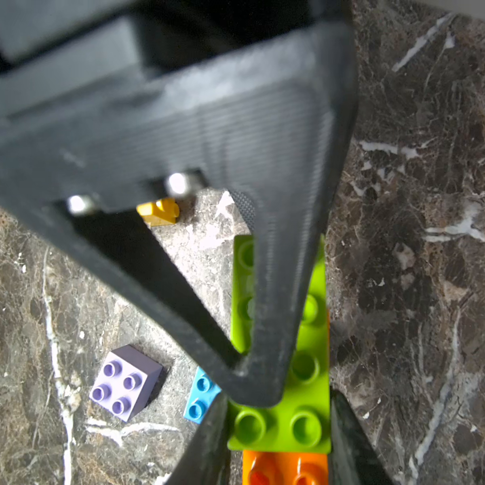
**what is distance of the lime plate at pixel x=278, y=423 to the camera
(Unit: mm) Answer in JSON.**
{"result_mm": 83}

